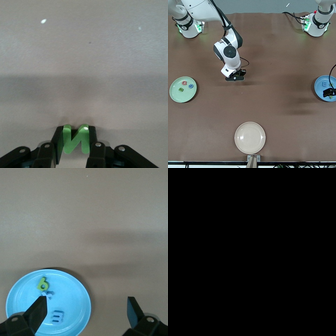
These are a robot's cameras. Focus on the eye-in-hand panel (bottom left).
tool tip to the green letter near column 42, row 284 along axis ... 16.6 centimeters.
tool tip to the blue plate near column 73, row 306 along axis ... 18.4 centimeters.
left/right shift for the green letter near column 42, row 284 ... Left: 12.0 centimeters.
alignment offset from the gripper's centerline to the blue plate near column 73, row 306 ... Left: 4.7 centimeters; down: 9.4 centimeters.
